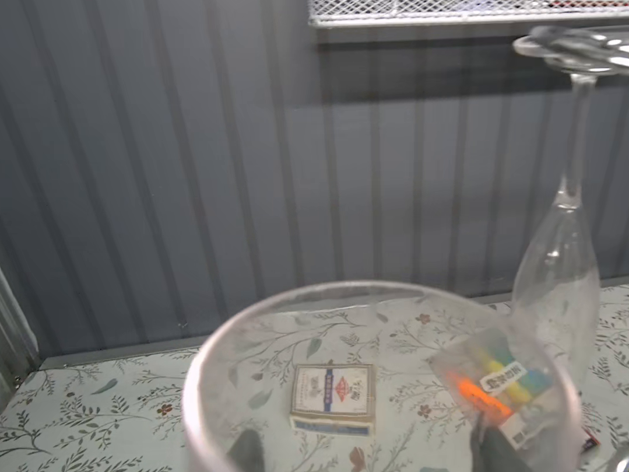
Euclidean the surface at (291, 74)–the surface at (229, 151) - 11.3 cm
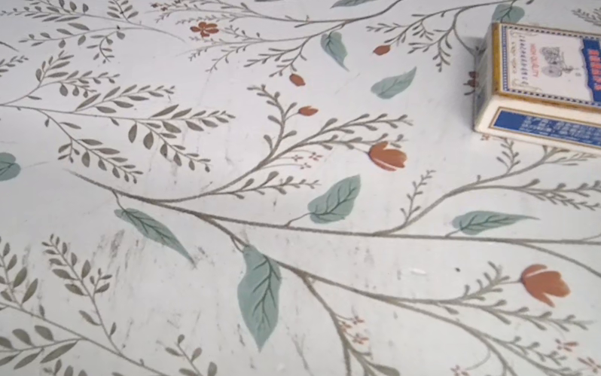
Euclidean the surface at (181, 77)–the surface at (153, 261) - 11.1 cm
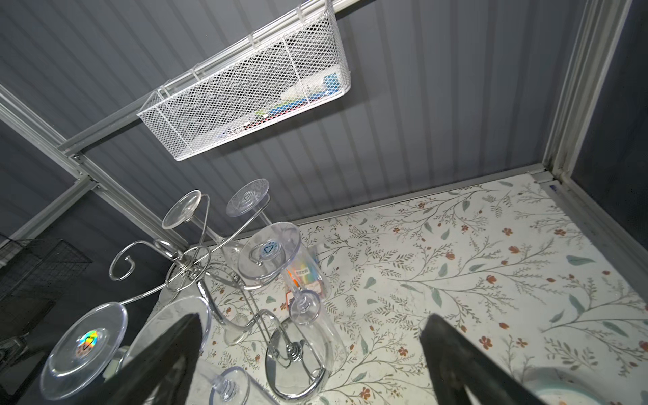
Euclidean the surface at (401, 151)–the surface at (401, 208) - 14.0 cm
